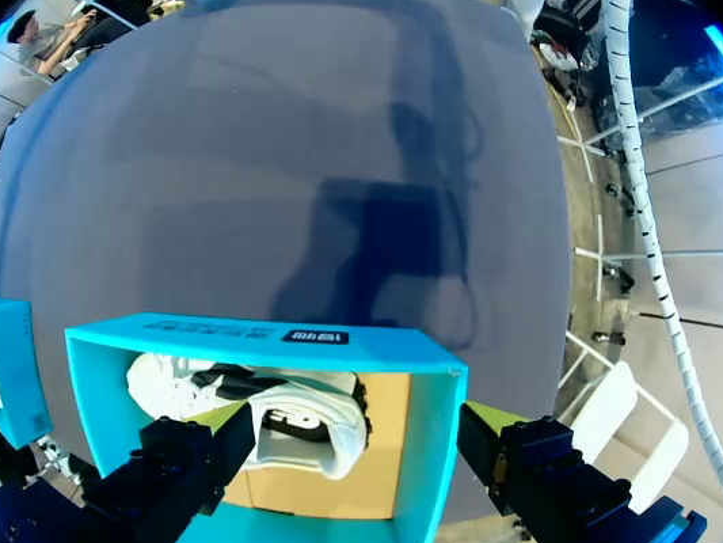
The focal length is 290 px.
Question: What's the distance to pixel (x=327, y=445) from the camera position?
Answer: It's about 246 mm away.

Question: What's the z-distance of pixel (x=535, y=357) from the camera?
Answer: Around 331 mm.

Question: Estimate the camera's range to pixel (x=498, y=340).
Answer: Its depth is about 328 mm.

